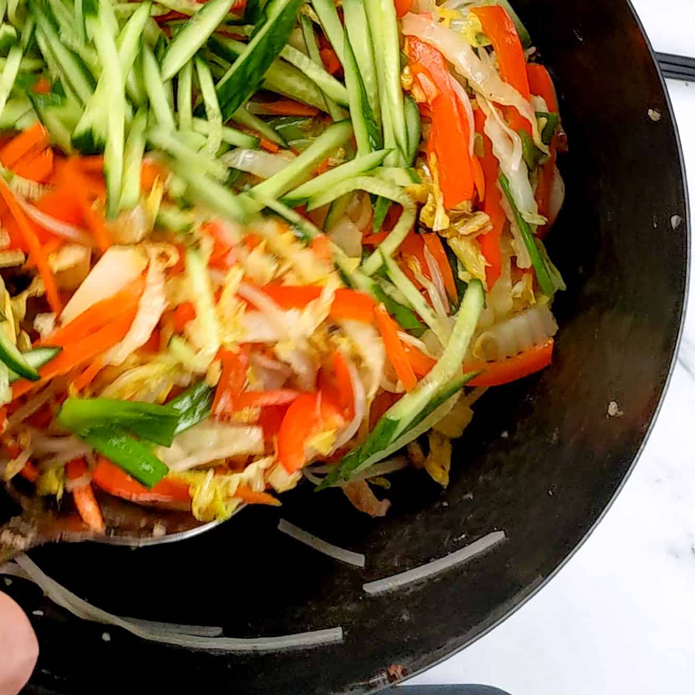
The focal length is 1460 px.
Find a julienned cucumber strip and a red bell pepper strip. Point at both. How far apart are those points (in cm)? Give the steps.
Julienned cucumber strip: pixel (382, 33), depth ≈ 47.4 cm
Red bell pepper strip: pixel (490, 206), depth ≈ 48.4 cm
Offset across the image ≈ 6.7 cm
Depth offset = 48.4 - 47.4 = 1.0 cm
Straight-line distance = √(offset across the image² + depth offset²) = √(6.7² + 1.0²) = 6.8 cm
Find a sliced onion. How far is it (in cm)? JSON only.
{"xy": [170, 630], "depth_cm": 49.6}
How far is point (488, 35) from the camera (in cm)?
49.3
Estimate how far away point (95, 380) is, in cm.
45.8
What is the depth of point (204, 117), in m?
0.479
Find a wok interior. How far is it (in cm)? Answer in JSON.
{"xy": [487, 463], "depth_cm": 50.9}
